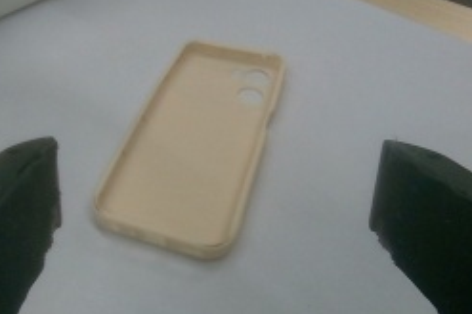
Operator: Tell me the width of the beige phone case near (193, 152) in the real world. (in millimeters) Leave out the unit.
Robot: 86
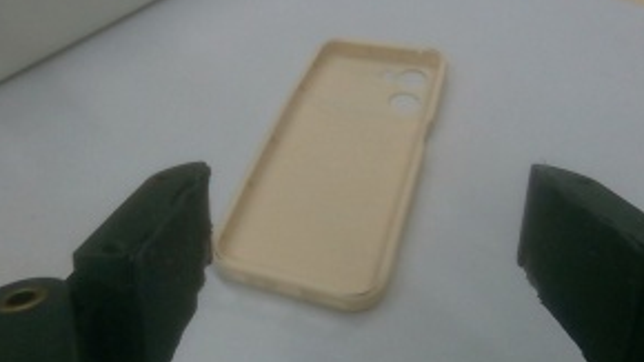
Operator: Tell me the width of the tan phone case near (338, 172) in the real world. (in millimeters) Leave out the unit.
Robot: 86
